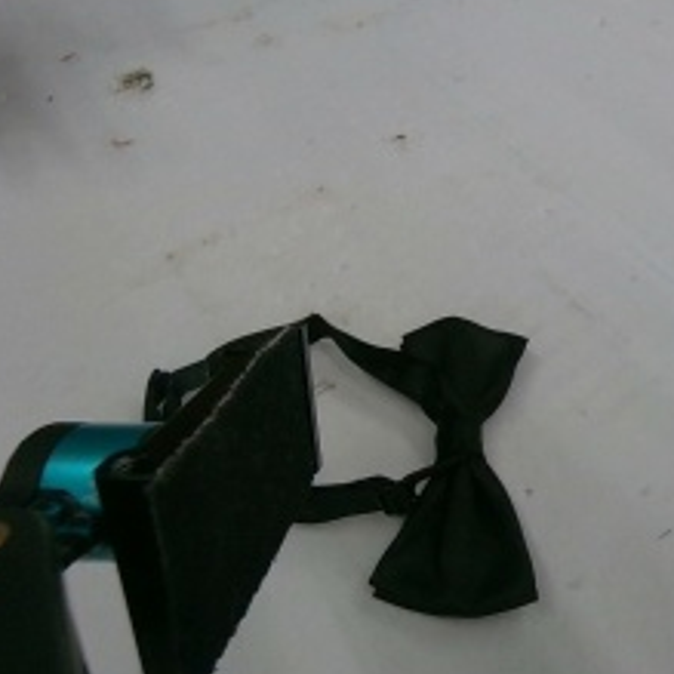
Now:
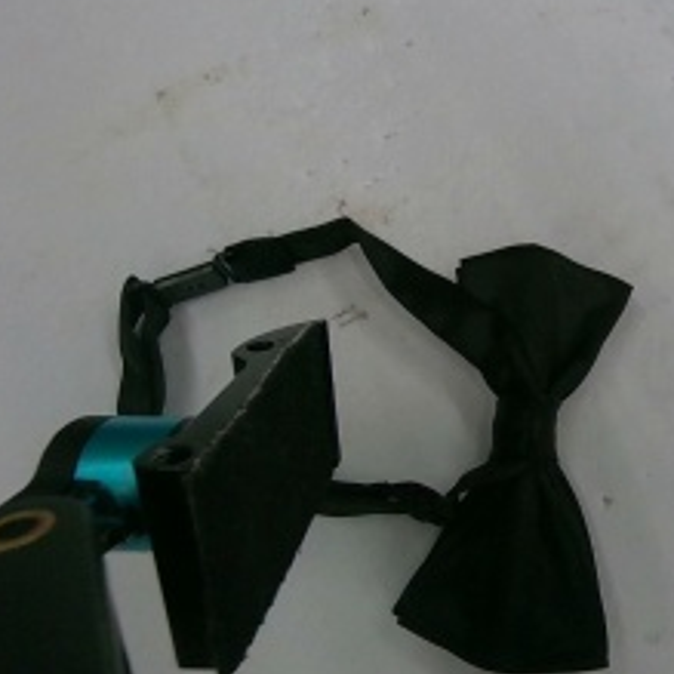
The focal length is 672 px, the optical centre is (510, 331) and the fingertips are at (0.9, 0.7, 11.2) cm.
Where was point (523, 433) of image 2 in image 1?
[456, 437]
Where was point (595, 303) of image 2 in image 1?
[502, 352]
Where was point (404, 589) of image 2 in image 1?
[376, 564]
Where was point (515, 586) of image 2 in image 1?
[460, 546]
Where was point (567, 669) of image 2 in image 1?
[505, 608]
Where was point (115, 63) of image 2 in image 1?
[134, 239]
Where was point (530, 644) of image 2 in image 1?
[474, 591]
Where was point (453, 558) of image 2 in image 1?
[413, 535]
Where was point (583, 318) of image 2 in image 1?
[494, 361]
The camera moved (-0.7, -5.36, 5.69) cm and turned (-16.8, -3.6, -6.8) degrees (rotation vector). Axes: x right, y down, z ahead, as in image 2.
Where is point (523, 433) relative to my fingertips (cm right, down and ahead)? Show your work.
Same point in image 1: (456, 437)
Lens distortion: small
Corrected for the turn = (456, 437) rotated by (16.8, 3.6, 6.8) degrees = (498, 234)
Parallax in y = 234 − 433 = -199 px
Pixels from centre = 234 − 331 = -97 px
Depth = (focal length × move down − pixels from centre × move ahead) / parallax = (672 × (-5.36) − (-97) × 5.69) / (-199) = (-3601.92 − (-551.93)) / (-199) = -3049.99 / (-199) = 15.3 cm
Right of the camera = (x − centre x) × depth / focal length = (523 − 510) × 15.3 / 672 = 0.3 cm
Down from the camera = (y − centre y) × depth / focal length = (433 − 331) × 15.3 / 672 = 2.3 cm
From the fingertips = (right, down, depth) − fingertips = (0.3, 2.3, 15.3) − (0.9, 0.7, 11.2) = (-0.6, 1.6, 4.1) cm
Would the fingertips close on that exact spot? no
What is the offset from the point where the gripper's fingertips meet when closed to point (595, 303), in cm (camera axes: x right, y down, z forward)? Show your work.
Same point in image 1: (502, 352)
Lens distortion: small
Corrected for the turn = (502, 352) rotated by (16.8, 3.6, 6.8) degrees = (554, 153)
Parallax in y = 153 − 303 = -150 px
Pixels from centre = 153 − 331 = -178 px
Depth = (focal length × move down − pixels from centre × move ahead) / parallax = (672 × (-5.36) − (-178) × 5.69) / (-150) = (-3601.92 − (-1012.82)) / (-150) = -2589.1 / (-150) = 17.3 cm
Right of the camera = (x − centre x) × depth / focal length = (595 − 510) × 17.3 / 672 = 2.2 cm
Down from the camera = (y − centre y) × depth / focal length = (303 − 331) × 17.3 / 672 = -0.7 cm
From the fingertips = (right, down, depth) − fingertips = (2.2, -0.7, 17.3) − (0.9, 0.7, 11.2) = (1.3, -1.4, 6.1) cm
Would the fingertips close on that exact spot? no
